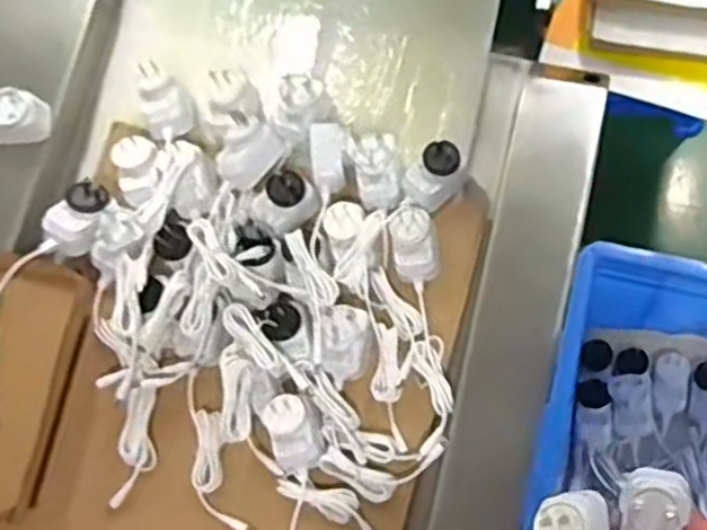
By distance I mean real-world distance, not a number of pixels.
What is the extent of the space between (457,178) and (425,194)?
4.2 cm

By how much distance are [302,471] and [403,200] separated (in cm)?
29.3

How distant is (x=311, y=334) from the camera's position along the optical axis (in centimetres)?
79.8

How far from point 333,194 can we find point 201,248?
0.458 feet

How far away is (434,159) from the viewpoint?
80.3 cm

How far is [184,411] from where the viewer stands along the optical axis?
2.733 feet

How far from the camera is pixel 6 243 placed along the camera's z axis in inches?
34.16

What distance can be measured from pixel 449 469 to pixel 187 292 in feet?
0.985

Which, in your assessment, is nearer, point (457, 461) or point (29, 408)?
point (457, 461)

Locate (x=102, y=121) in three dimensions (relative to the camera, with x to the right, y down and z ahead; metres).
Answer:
(-0.253, -0.147, 0.948)

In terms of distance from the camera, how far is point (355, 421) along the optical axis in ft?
2.522

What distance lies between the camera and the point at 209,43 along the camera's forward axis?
94.5 centimetres

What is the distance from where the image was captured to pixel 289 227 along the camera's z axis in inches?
33.50

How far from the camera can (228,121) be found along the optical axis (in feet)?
2.831

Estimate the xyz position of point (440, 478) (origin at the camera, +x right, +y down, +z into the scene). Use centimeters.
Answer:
(8.4, 20.6, 73.1)

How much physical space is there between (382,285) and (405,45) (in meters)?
0.275

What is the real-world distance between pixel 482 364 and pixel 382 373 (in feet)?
0.328

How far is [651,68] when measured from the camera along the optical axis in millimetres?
860

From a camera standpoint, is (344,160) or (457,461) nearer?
(457,461)

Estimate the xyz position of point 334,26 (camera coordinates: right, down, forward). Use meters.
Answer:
(-0.010, -0.259, 0.923)
